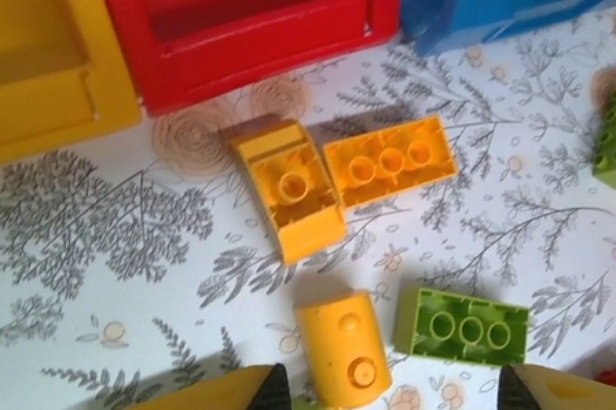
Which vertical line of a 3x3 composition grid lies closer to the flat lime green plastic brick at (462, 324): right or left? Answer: right
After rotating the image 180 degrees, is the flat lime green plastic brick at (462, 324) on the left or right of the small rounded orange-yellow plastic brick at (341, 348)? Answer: left
